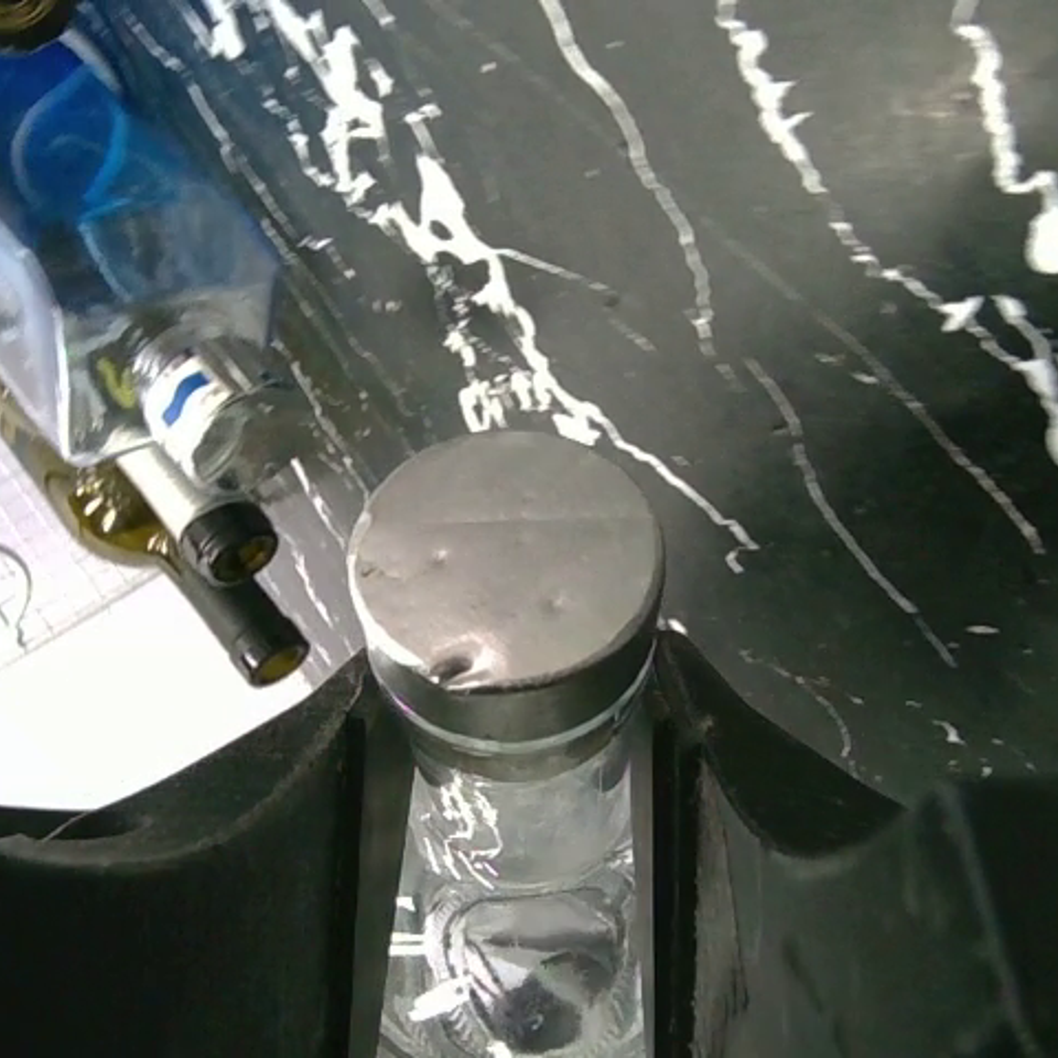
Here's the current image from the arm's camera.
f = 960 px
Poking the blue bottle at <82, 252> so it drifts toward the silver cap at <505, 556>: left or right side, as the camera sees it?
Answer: left
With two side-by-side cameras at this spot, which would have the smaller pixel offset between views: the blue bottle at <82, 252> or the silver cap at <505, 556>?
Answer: the blue bottle
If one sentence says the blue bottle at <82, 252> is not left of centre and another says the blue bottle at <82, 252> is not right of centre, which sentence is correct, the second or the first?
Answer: the second
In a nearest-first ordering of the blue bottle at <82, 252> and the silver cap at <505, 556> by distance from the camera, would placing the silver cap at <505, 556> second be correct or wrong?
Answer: wrong
